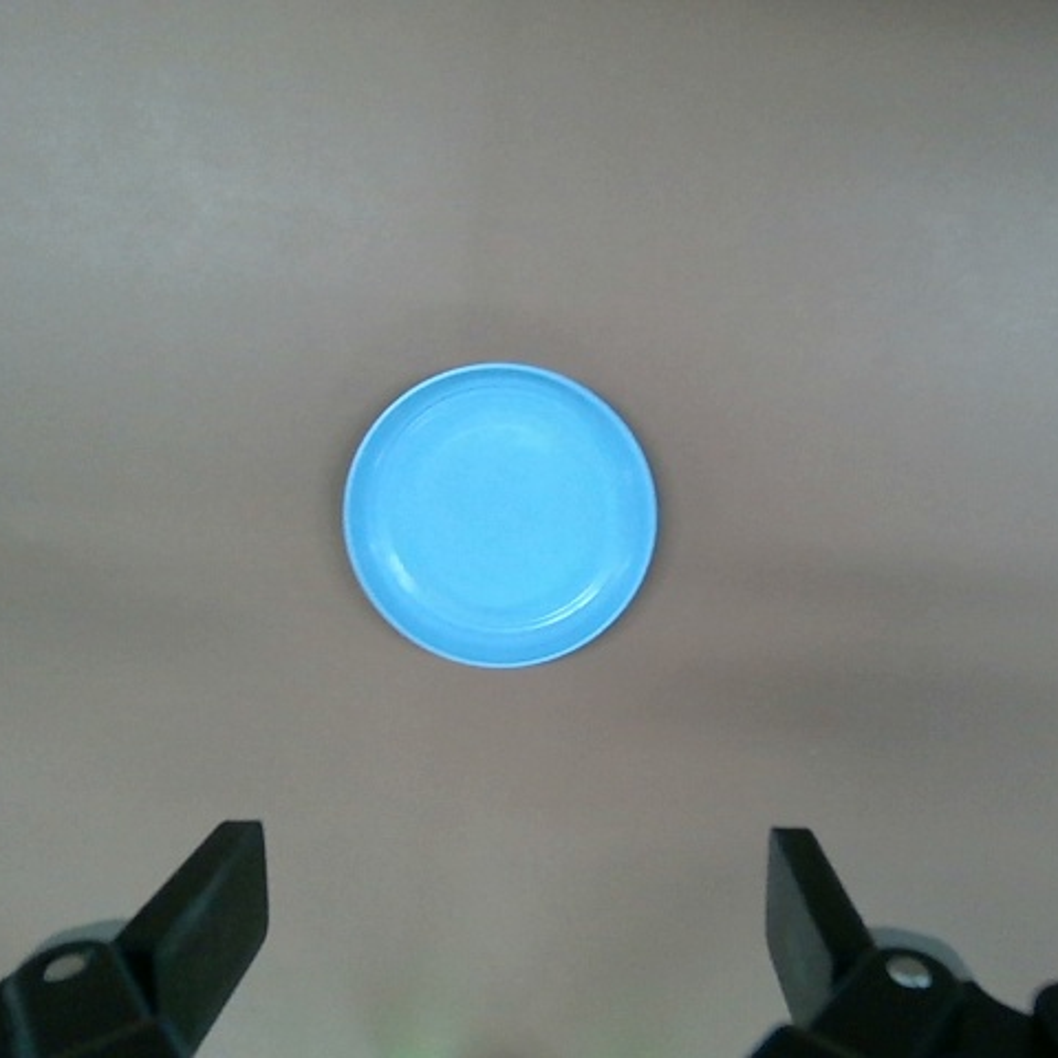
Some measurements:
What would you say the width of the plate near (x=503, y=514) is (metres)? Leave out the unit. 0.20
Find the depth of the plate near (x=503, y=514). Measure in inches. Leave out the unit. 22
